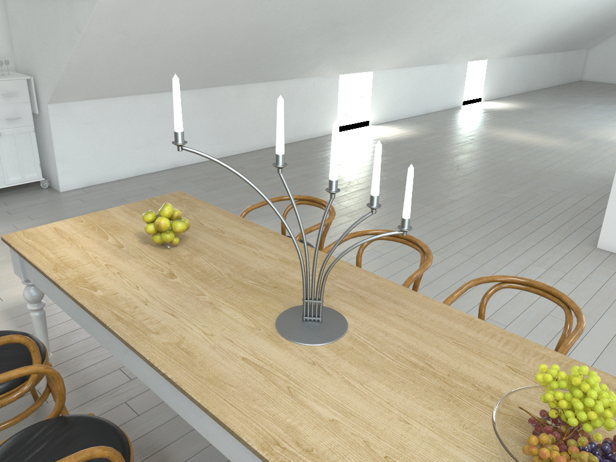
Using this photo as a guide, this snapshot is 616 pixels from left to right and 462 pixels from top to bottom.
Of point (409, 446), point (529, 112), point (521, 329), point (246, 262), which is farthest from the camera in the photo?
point (529, 112)

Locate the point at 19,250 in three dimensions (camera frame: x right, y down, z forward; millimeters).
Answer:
(-1316, 162, 2433)

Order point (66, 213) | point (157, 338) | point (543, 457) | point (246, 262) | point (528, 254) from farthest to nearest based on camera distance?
point (66, 213) > point (528, 254) > point (246, 262) > point (157, 338) > point (543, 457)

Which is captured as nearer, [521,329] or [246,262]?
[246,262]

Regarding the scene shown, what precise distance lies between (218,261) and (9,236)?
41.6 inches

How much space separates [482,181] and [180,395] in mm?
5320

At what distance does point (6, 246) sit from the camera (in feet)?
14.1

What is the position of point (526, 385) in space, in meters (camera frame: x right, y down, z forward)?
(0.68, 0.53, 1.65)

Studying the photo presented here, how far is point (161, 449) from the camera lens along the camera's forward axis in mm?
2399

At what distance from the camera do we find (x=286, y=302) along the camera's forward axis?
207cm

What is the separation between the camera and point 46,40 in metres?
4.87

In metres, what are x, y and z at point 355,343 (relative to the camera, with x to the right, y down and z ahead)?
(0.16, 0.44, 1.83)

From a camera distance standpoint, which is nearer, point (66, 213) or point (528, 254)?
point (528, 254)

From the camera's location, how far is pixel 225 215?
291cm

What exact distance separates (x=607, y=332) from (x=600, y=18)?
11584mm

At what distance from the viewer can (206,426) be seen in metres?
1.64

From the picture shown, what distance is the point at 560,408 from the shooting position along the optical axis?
1.30 m

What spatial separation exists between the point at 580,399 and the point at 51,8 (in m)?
4.94

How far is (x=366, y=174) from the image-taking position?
645cm

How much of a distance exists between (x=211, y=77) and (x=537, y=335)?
4554mm

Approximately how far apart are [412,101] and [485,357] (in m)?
8.59

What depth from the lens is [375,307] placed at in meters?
2.06
